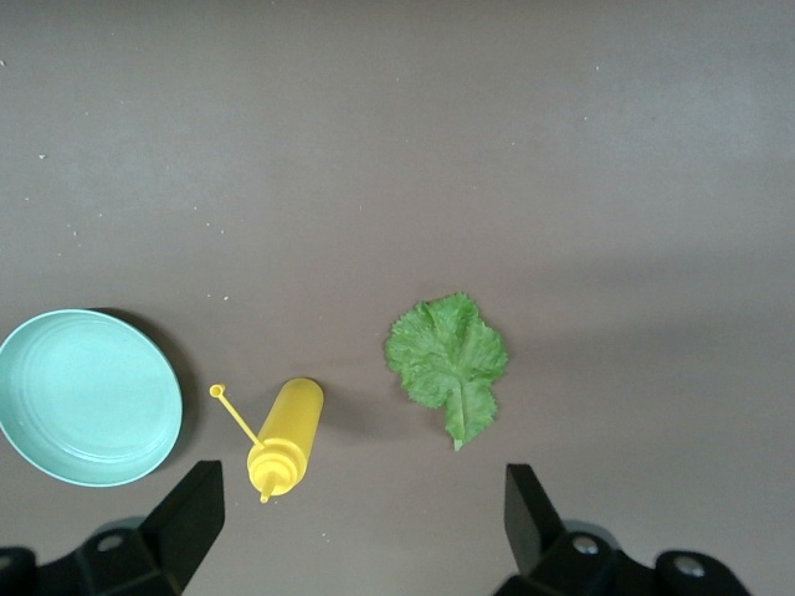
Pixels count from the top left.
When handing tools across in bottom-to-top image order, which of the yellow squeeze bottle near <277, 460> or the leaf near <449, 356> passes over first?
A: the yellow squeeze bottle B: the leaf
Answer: A
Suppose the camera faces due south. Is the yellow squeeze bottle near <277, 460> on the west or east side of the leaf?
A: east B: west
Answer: A
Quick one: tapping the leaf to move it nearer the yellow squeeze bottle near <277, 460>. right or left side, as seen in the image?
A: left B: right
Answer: B
